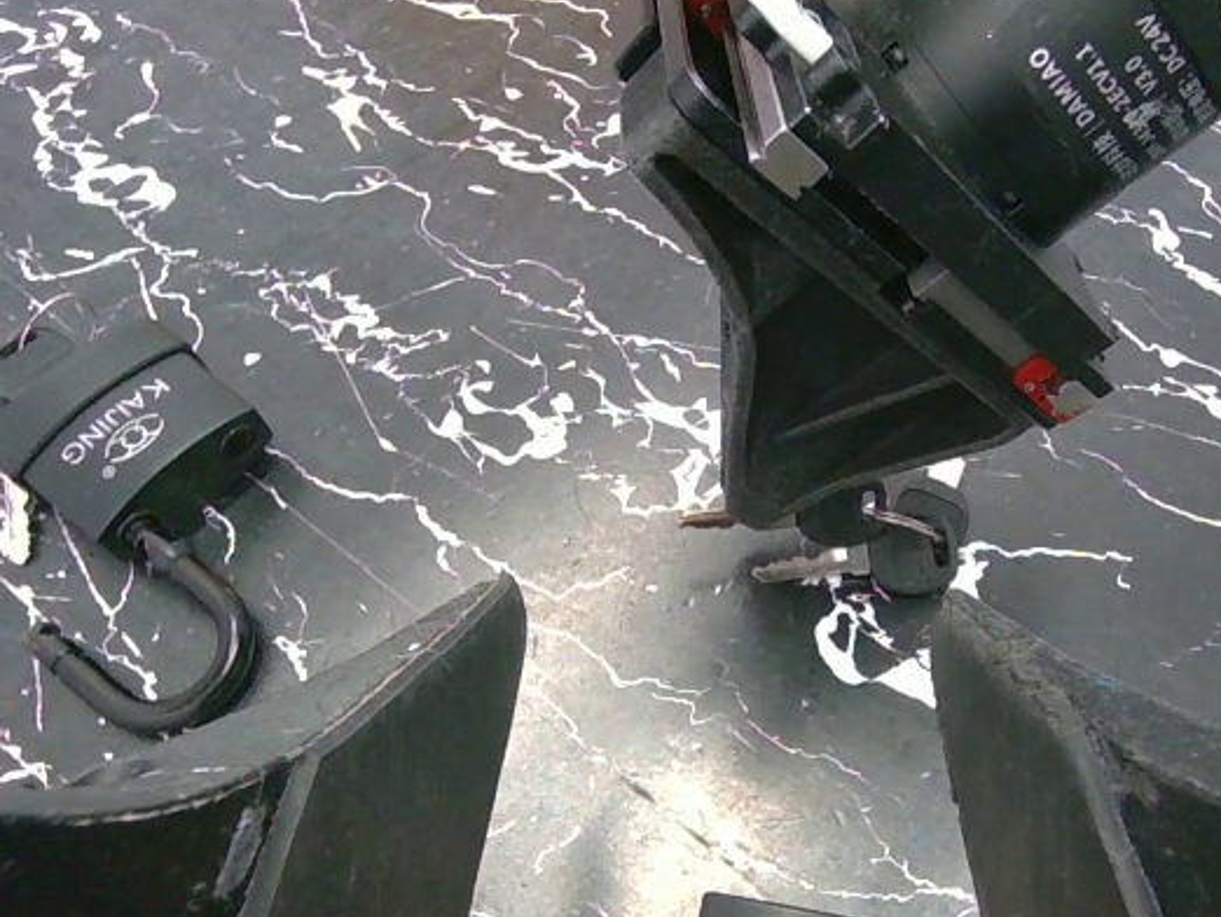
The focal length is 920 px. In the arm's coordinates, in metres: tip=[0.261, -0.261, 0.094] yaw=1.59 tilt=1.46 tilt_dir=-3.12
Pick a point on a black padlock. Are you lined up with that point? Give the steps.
Black padlock: pixel (122, 447)
Spot straight below the gripper: (716, 774)
Offset right in the image ≈ -0.159 m
Offset up in the image ≈ 0.075 m
Image right, in the arm's axes = (cos(yaw), sin(yaw)) = (cos(1.59), sin(1.59)) = (-0.019, 1.000)
Image up, in the arm's axes = (-sin(yaw), cos(yaw)) = (-1.000, -0.019)
Move = offset right × image right + offset up × image up = -0.159 × (-0.019, 1.000) + 0.075 × (-1.000, -0.019) = (-0.072, -0.160) m
Goal = tip + move = (0.261, -0.261) + (-0.072, -0.160) = (0.189, -0.421) m
Distance to move = √((-0.072)² + (-0.160)²) = 0.175 m
Lined up (within 0.02 m)? 0.175 ≥ 0.02, so no
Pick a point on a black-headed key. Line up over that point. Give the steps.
Black-headed key: pixel (904, 543)
Spot straight below the gripper: (716, 774)
Offset right in the image ≈ 0.048 m
Offset up in the image ≈ 0.056 m
Image right, in the arm's axes = (cos(yaw), sin(yaw)) = (cos(1.59), sin(1.59)) = (-0.019, 1.000)
Image up, in the arm's axes = (-sin(yaw), cos(yaw)) = (-1.000, -0.019)
Move = offset right × image right + offset up × image up = 0.048 × (-0.019, 1.000) + 0.056 × (-1.000, -0.019) = (-0.057, 0.047) m
Goal = tip + move = (0.261, -0.261) + (-0.057, 0.047) = (0.204, -0.214) m
Distance to move = √((-0.057)² + 0.047²) = 0.074 m
Lined up before the move (within 0.02 m)? 0.074 ≥ 0.02, so no
